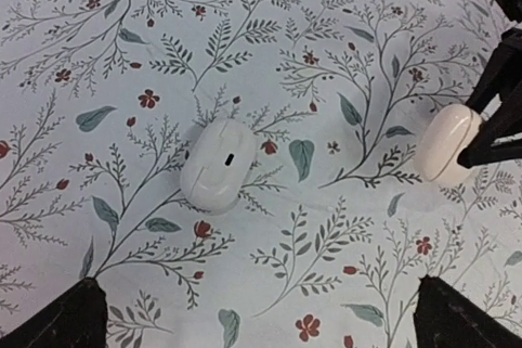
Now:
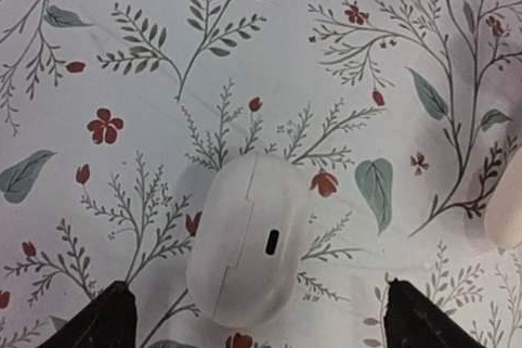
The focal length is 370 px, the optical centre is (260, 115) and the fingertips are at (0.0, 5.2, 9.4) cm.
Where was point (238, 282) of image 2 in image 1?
[207, 177]
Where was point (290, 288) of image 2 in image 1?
[237, 196]
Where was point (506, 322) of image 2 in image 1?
[391, 264]
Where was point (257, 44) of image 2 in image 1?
[244, 68]
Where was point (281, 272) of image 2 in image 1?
[232, 177]
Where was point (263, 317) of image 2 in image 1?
[218, 204]
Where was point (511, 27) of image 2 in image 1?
[431, 76]
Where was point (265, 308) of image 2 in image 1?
[220, 197]
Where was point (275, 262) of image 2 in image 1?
[229, 171]
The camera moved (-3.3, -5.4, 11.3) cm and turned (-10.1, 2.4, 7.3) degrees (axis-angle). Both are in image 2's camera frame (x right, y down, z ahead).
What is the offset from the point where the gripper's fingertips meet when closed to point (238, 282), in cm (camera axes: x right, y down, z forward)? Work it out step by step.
Same point in image 1: (207, 177)
Lens distortion: significant, but it mostly cancels in the depth
With the camera's turn undone = (207, 177) rotated by (10.1, -2.4, -7.3) degrees = (196, 119)
Shift in y = 119 - 282 = -163 px
Pixels from centre = 119 - 115 = 4 px
Depth = (focal length * move down - pixels from centre * move ahead) / shift = (370 * (-5.4) - 4 * 11.3) / (-163) = (-1998 - 45.2) / (-163) = -2043.2 / (-163) = 12.5 cm
Right of the camera ~ -0.8 cm
Down from the camera ~ 6.1 cm
From the fingertips = (right, down, depth) - fingertips = (-0.8, 6.1, 12.5) - (0.0, 5.2, 9.4) = (-0.8, 0.9, 3.1) cm
Between the fingers? no
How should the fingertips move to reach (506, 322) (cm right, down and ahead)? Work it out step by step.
Same point in image 1: (391, 264)
Lens distortion: too large to triangulate
Estimated depth ~ 13.7 cm
Right of the camera ~ 12.3 cm
Down from the camera ~ 10.4 cm
From the fingertips = (right, down, depth) - fingertips = (12.3, 10.4, 13.7) - (0.0, 5.2, 9.4) = (12.3, 5.2, 4.3) cm
Between the fingers? no
